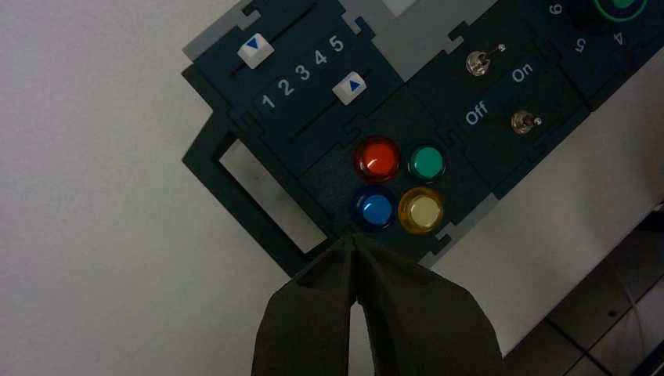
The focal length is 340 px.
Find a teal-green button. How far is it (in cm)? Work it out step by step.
Pixel: (426, 162)
Opposite edges: (408, 163), (443, 163)
Span in the image = 443 - 408 = 35 px
Physical span ≈ 2.4 cm
Distance from the camera = focal length · physical span / span in the image = 340 · 2.4 / 35 = 23.3 cm
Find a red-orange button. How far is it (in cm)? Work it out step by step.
Pixel: (377, 157)
Opposite edges: (354, 160), (399, 160)
Span in the image = 399 - 354 = 45 px
Physical span ≈ 3.0 cm
Distance from the camera = focal length · physical span / span in the image = 340 · 3.0 / 45 = 22.7 cm
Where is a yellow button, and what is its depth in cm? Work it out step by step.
Pixel: (421, 211)
Opposite edges: (420, 186), (420, 234)
Span in the image = 234 - 186 = 48 px
Physical span ≈ 3.3 cm
Distance from the camera = focal length · physical span / span in the image = 340 · 3.3 / 48 = 23.4 cm
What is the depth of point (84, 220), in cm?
26.8
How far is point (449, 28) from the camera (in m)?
0.233
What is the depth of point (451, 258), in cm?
32.6
